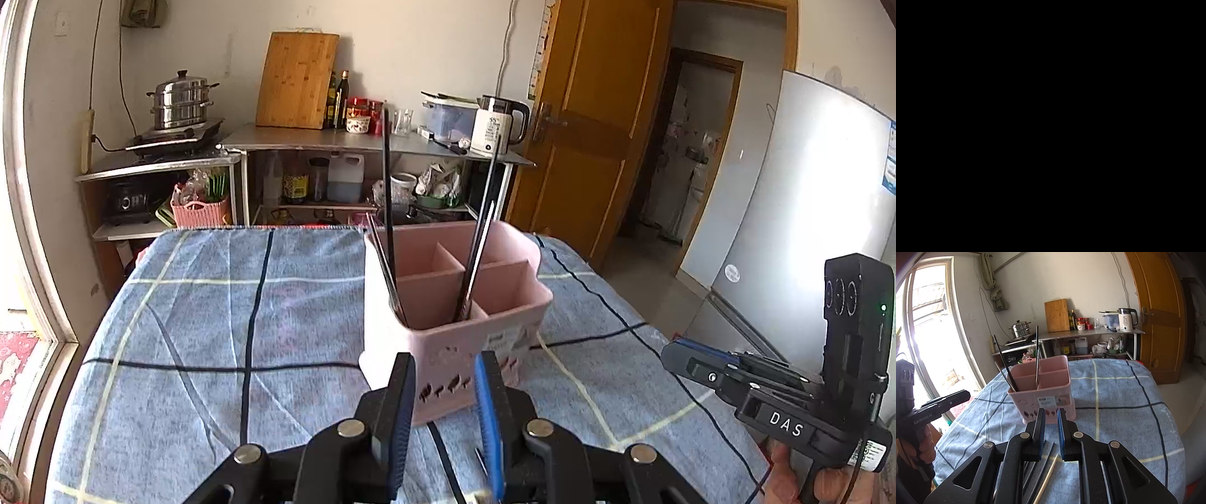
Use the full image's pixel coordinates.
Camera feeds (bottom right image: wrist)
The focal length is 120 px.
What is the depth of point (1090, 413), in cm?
28.9
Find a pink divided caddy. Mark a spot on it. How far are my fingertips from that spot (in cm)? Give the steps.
Where the fingertips would meet: at (1051, 415), depth ≈ 12.9 cm
Pink divided caddy: at (1047, 401), depth ≈ 25.9 cm
Ahead = object depth - fingertip depth = 25.9 - 12.9 = 13.0 cm
Right of the fingertips ≈ -0.8 cm
Down from the fingertips ≈ 0.5 cm
Distance = √(ahead² + right² + down²) = √(13.0² + (-0.8)² + 0.5²) = 13.0 cm
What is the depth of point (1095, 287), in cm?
104.8
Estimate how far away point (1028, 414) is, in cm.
29.0
